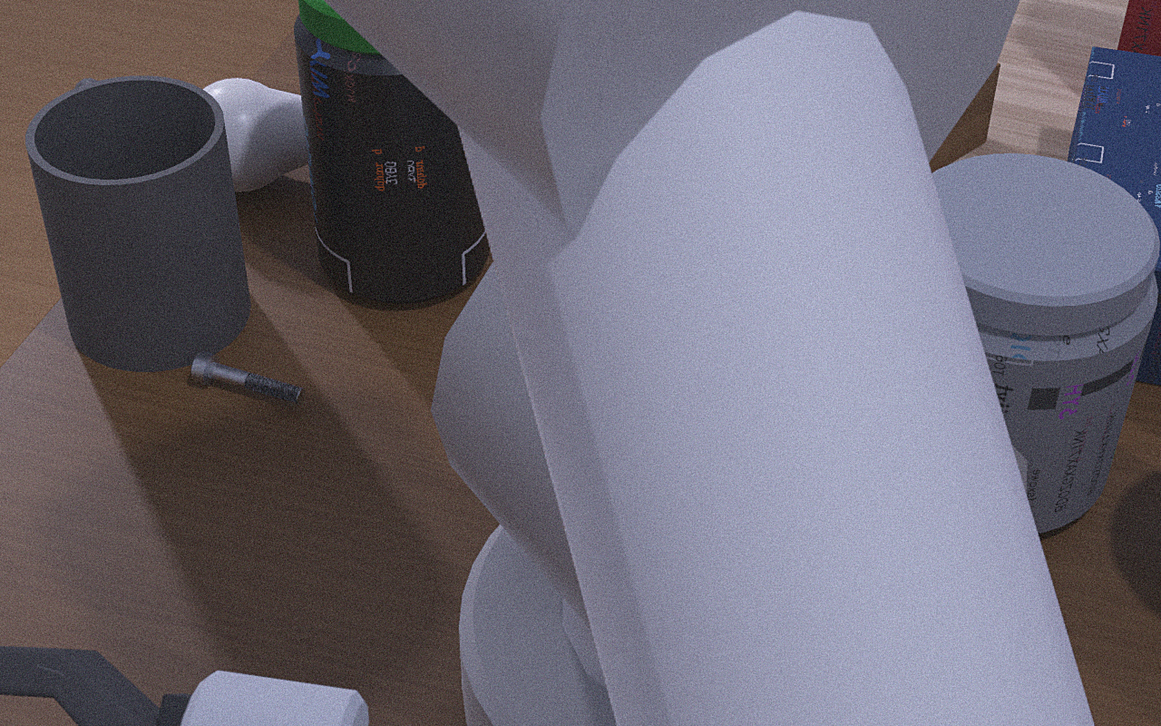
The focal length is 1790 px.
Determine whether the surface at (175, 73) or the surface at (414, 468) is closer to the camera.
the surface at (414, 468)
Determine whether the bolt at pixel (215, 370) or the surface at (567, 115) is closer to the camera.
the surface at (567, 115)
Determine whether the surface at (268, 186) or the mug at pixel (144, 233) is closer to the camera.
the mug at pixel (144, 233)
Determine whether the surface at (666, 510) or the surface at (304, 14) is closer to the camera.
the surface at (666, 510)
